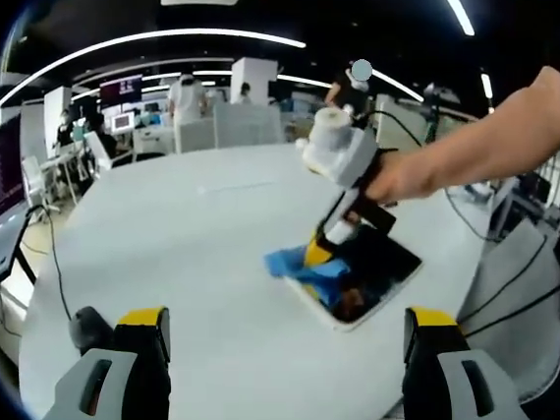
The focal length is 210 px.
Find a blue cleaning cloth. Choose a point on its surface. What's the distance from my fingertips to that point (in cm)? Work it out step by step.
Where the fingertips would meet: pixel (277, 298), depth ≈ 12.4 cm
Blue cleaning cloth: pixel (284, 263), depth ≈ 28.5 cm
Forward = object depth - fingertip depth = 28.5 - 12.4 = 16.1 cm
Right of the fingertips ≈ 0.7 cm
Down from the fingertips ≈ 1.2 cm
Straight-line distance = √(forward² + right² + down²) = √(16.1² + 0.7² + 1.2²) = 16.2 cm
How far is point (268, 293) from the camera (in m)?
0.27
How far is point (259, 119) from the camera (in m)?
1.20
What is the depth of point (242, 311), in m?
0.24
